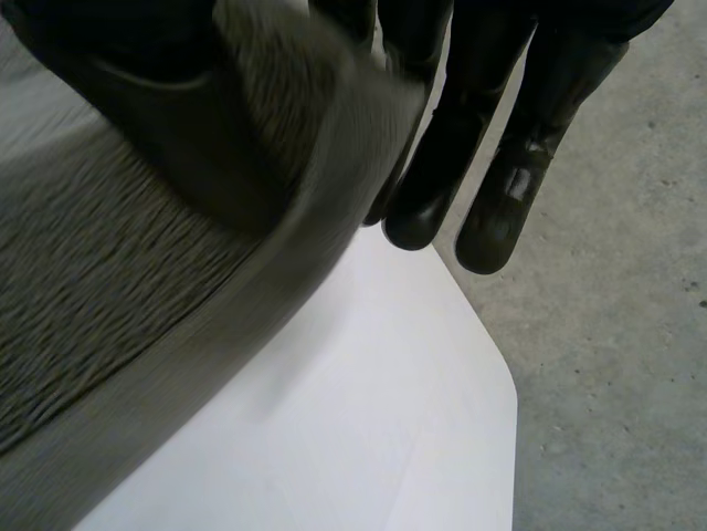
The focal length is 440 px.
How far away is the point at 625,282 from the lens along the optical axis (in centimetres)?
46.3

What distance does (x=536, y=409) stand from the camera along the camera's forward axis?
54.6 centimetres

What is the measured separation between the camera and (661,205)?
42.9 centimetres

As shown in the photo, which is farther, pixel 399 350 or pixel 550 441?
pixel 550 441

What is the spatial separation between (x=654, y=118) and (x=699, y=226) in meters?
0.12

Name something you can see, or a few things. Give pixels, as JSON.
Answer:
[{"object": "towel", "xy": [98, 299]}]

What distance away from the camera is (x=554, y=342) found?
511 mm

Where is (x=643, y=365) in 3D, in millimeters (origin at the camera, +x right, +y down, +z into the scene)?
(328, 116, 482)

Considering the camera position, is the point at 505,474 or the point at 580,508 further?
the point at 580,508

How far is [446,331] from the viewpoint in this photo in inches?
16.71

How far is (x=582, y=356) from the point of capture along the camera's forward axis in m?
0.50

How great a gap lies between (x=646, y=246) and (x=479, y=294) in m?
0.18

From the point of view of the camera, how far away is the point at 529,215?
47.9cm

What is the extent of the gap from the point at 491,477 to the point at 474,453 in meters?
0.03

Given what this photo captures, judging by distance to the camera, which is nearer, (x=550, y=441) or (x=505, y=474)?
(x=505, y=474)

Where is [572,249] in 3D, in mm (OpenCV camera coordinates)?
(243, -14, 473)

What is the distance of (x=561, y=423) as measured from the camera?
53.9cm

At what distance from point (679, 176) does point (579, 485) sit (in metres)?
0.40
